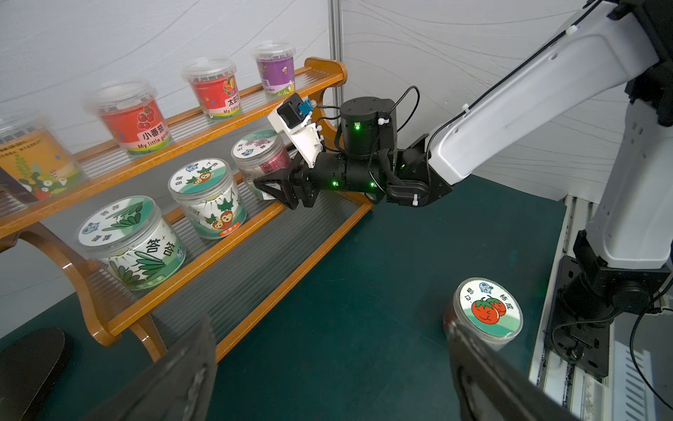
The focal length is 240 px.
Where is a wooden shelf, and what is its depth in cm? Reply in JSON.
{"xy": [326, 66], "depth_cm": 45.3}
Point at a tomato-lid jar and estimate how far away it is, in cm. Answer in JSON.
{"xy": [485, 310], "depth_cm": 32.8}
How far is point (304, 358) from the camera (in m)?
0.379
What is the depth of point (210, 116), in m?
0.333
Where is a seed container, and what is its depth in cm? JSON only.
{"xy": [260, 153], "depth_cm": 34.7}
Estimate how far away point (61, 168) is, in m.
0.227
